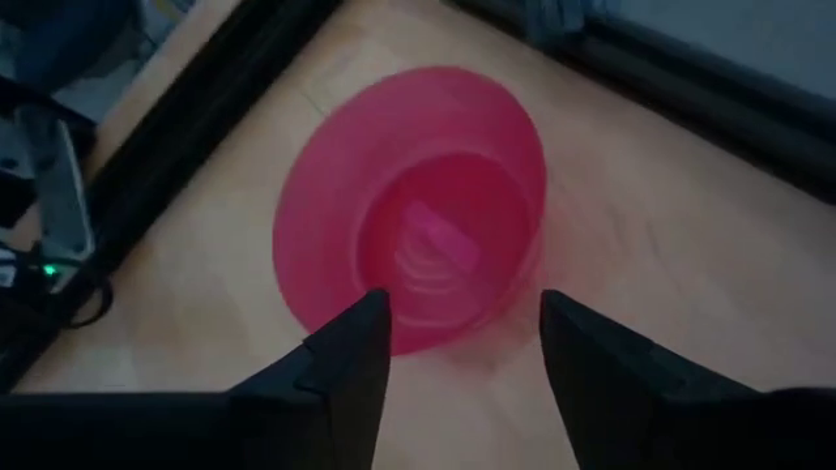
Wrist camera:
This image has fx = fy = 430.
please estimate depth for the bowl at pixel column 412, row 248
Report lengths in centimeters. 21.3 centimeters
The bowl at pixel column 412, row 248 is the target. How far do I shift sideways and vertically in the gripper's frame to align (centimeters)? 1.6 centimeters to the left; 2.4 centimeters down
